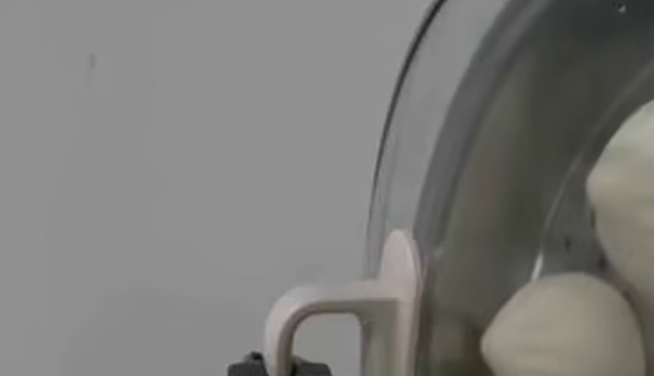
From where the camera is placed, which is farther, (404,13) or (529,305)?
(404,13)

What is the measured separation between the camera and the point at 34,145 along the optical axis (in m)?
0.485

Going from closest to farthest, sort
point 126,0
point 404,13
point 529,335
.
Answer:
point 529,335, point 126,0, point 404,13

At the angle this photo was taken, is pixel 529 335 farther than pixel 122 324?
No

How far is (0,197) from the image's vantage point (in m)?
0.482

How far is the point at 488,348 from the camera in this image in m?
0.282

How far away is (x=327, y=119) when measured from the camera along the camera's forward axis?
1.699 feet

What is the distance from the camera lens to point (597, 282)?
0.279 m

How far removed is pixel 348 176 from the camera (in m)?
0.522

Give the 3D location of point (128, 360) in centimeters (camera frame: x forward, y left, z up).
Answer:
(50.2, 17.8, -15.5)

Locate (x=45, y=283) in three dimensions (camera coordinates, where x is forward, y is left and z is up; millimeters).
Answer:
(490, 249, -84)

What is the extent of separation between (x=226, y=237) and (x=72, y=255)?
0.451ft

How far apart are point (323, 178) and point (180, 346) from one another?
0.645ft

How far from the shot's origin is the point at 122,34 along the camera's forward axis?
19.34 inches

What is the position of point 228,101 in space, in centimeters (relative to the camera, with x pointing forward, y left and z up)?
(50.5, 8.5, 7.4)

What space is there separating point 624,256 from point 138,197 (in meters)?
0.385

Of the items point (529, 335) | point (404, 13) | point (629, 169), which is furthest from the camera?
point (404, 13)

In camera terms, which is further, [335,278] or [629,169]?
[335,278]

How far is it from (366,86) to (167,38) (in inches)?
6.87

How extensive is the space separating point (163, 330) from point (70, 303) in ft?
0.284

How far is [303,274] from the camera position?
0.520 metres

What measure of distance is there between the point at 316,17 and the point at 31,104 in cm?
25.6

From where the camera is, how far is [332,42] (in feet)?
1.692
